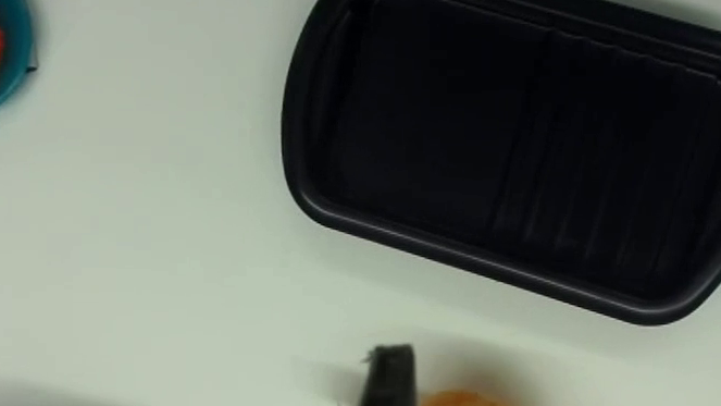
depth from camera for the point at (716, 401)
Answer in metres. 0.413
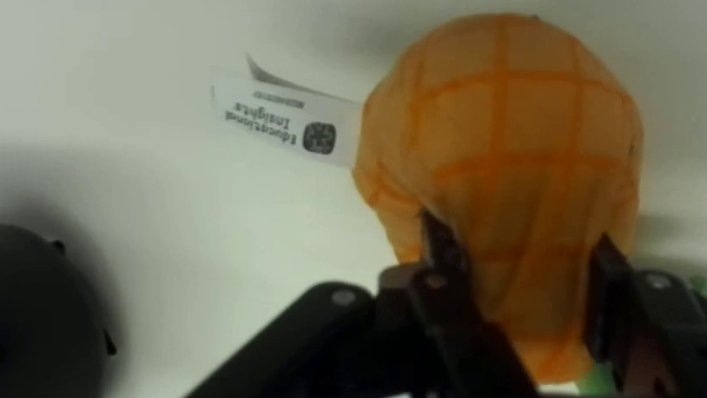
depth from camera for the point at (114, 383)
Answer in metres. 0.325
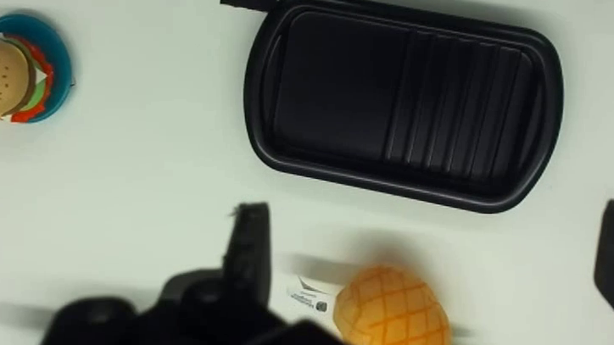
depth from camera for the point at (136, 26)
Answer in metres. 0.559
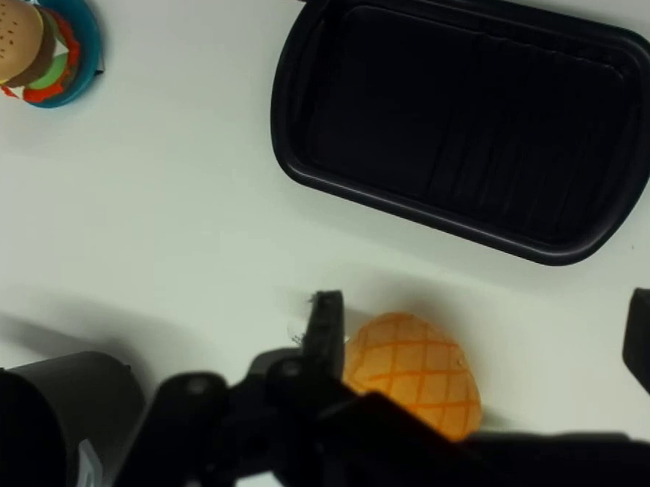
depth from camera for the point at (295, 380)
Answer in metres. 0.113
